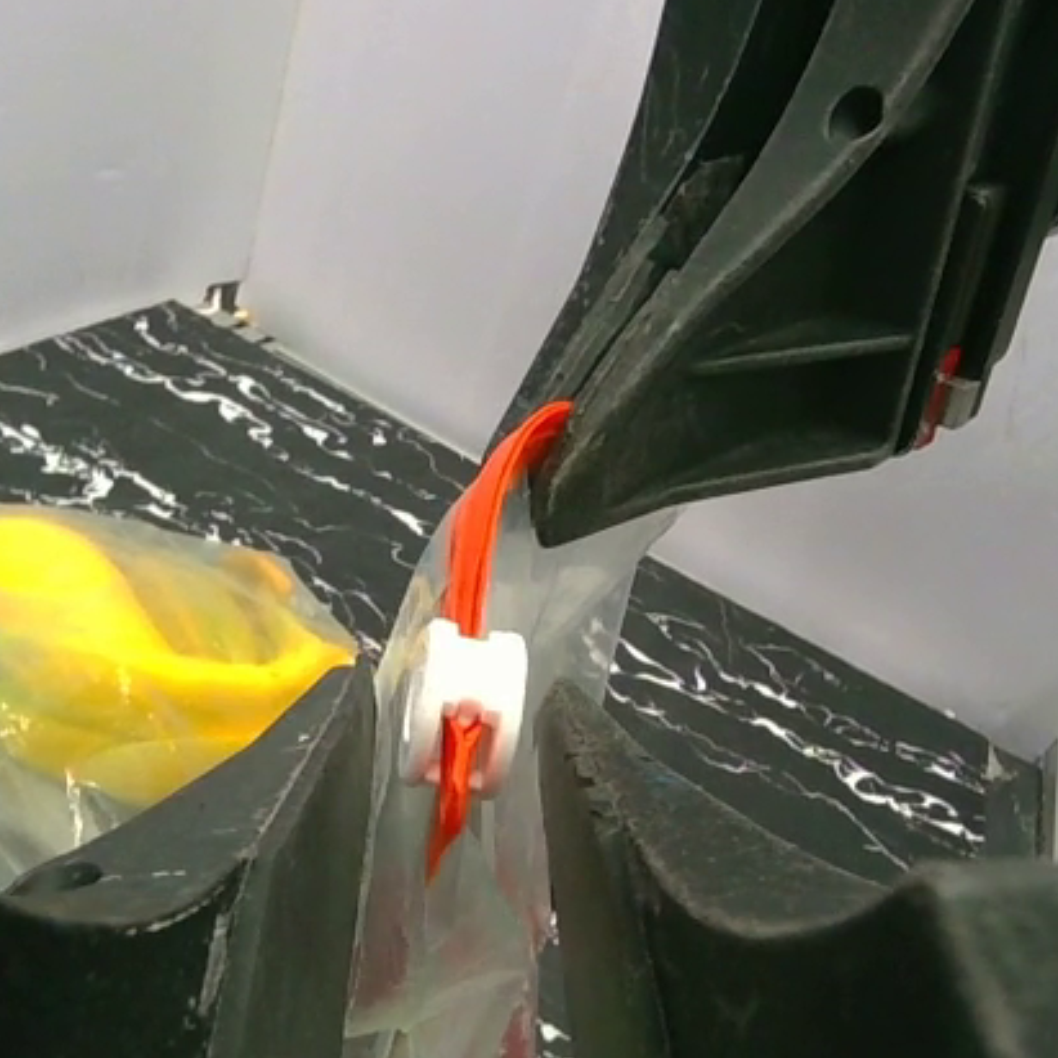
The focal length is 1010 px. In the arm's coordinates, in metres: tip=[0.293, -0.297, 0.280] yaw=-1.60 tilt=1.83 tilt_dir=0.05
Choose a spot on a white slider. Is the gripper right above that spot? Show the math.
White slider: at (472, 680)
Going straight down, the gripper lands at: (450, 701)
Offset right in the image ≈ -0.001 m
Offset up in the image ≈ -0.009 m (measured in the arm's xy plane; from this camera angle, the point appears above the landing spot)
Image right, in the arm's axes = (cos(yaw), sin(yaw)) = (cos(-1.60), sin(-1.60)) = (-0.029, -1.000)
Image up, in the arm's axes = (-sin(yaw), cos(yaw)) = (1.000, -0.029)
Move = offset right × image right + offset up × image up = -0.001 × (-0.029, -1.000) + (-0.009) × (1.000, -0.029) = (-0.009, 0.001) m
Goal = tip + move = (0.293, -0.297) + (-0.009, 0.001) = (0.284, -0.296) m
Length of the move = √((-0.009)² + 0.001²) = 0.009 m
Lined up (within 0.02 m)? 0.009 < 0.02, so yes
